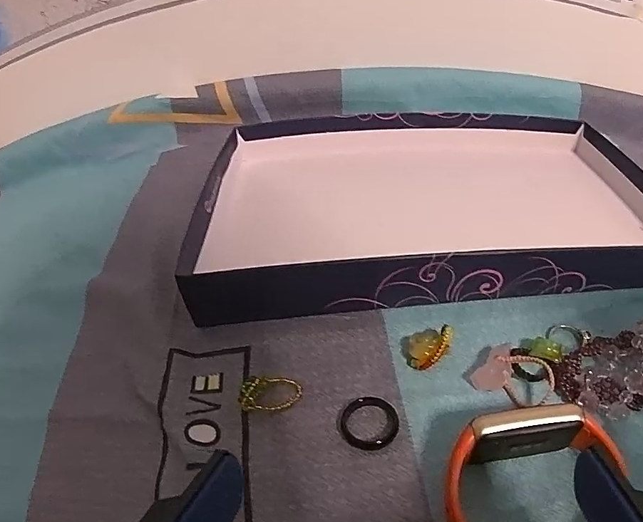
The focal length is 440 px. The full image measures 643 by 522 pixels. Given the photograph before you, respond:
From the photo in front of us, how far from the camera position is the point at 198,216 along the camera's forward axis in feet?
0.764

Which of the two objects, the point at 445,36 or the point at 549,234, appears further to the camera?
the point at 445,36

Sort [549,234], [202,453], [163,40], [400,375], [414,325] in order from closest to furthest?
[202,453], [400,375], [414,325], [549,234], [163,40]

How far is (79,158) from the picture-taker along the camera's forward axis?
417 millimetres

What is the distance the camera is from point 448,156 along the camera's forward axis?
0.323m

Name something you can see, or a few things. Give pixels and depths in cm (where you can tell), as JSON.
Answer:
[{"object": "small gold knotted ring", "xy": [269, 394]}, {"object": "yellow-green charm", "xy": [425, 346], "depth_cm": 17.7}, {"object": "pink pendant", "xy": [492, 372], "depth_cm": 16.8}, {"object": "shallow navy box", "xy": [448, 290], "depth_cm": 19.6}, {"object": "black ring", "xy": [369, 425]}, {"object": "orange smartwatch", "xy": [523, 494], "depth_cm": 12.4}]

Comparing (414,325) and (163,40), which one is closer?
(414,325)

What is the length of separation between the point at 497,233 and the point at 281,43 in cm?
28.5

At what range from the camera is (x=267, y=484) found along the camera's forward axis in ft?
0.462

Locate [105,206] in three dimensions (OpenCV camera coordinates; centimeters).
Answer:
(-17.6, -4.9, 32.3)

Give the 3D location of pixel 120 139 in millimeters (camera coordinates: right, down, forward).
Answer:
(-213, -131, 413)

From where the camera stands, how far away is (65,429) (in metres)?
0.164

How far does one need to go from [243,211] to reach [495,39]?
1.006 feet

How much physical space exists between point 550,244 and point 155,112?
0.376 m

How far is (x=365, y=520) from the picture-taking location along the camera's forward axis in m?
0.126

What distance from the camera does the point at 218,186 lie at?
0.274 metres

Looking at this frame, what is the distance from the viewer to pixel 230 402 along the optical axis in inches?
6.71

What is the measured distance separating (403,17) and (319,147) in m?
0.169
